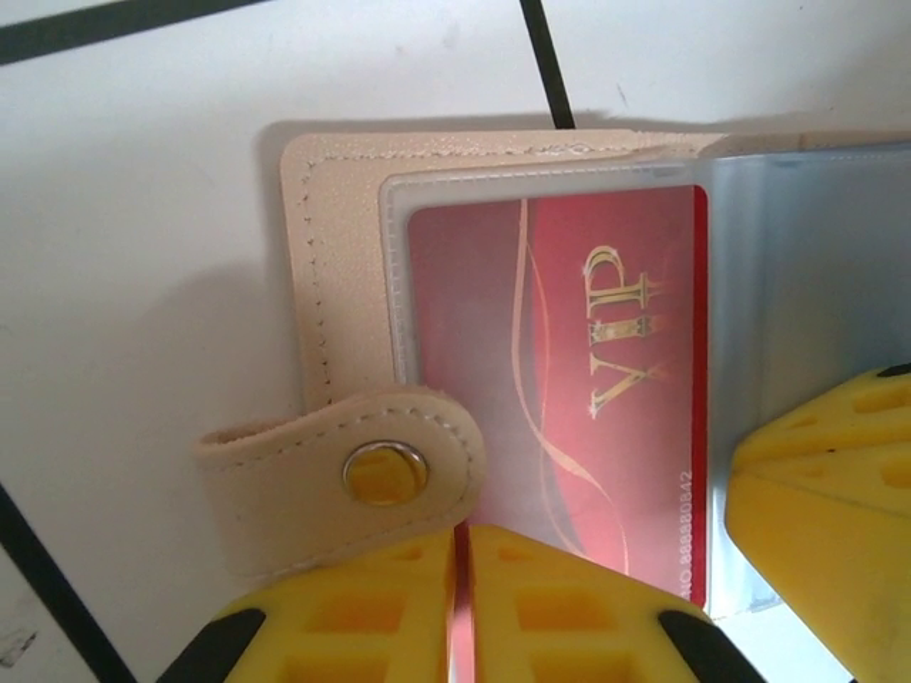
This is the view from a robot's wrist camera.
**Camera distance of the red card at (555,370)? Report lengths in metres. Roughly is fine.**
0.09 m or so.

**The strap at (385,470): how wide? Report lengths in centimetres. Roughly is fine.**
Roughly 2 cm.

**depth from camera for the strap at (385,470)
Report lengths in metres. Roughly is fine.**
Somewhere near 0.08 m.

